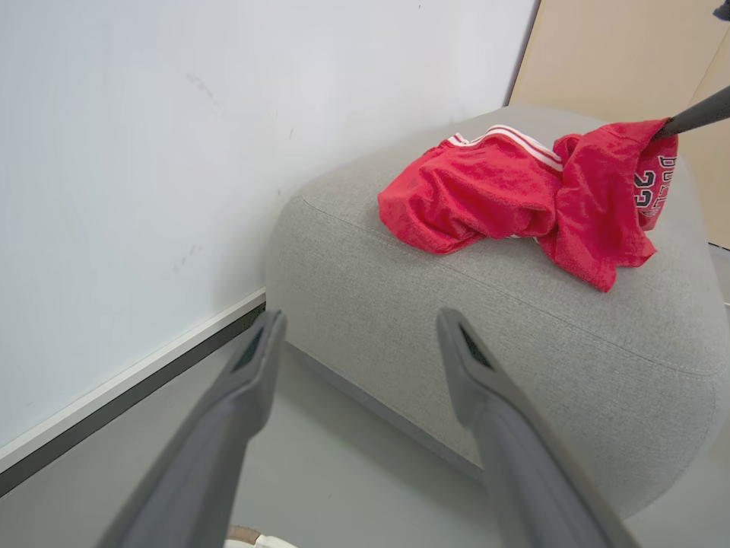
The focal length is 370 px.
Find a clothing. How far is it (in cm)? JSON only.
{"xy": [491, 187], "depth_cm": 37.2}
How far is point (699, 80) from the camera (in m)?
0.999
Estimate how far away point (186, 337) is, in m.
0.608
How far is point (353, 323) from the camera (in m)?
0.468
